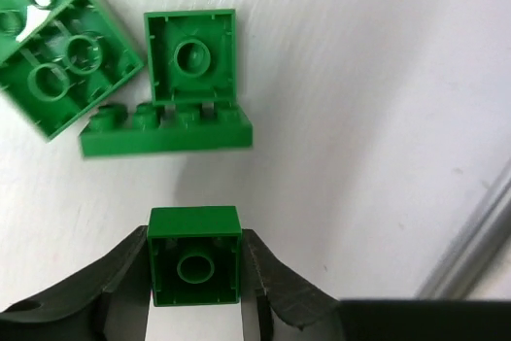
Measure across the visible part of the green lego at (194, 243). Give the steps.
True size: about 3.6 cm
Endpoints: (193, 207), (196, 304)
Size in the image = sqrt((196 - 193)^2 + (304 - 207)^2) = 97 px
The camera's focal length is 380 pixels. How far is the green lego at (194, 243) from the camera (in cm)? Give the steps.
Depth = focal length * true size / size in the image = 380 * 3.6 / 97 = 14.1 cm
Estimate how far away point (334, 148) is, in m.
0.180
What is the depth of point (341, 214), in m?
0.196
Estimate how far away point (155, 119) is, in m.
0.143
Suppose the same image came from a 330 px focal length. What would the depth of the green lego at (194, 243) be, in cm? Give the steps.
Depth = focal length * true size / size in the image = 330 * 3.6 / 97 = 12.2 cm
